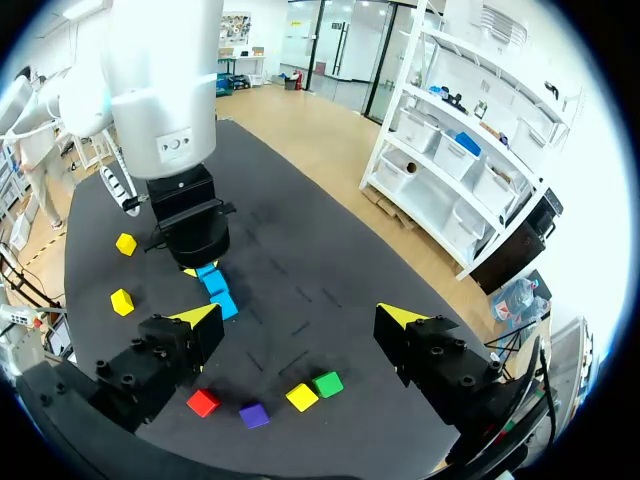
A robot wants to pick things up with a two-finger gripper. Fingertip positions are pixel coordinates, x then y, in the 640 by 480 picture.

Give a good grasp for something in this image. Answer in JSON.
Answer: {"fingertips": [[289, 378], [313, 413]]}

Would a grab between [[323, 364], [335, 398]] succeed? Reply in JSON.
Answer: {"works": true}

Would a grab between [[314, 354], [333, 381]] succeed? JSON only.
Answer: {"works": false, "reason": "finger_hits_object"}

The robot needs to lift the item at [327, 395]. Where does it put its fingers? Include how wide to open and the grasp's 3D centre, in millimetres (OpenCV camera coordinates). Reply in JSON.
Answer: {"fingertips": [[307, 391], [340, 375]], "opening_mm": 54, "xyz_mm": [25, 214, 245]}

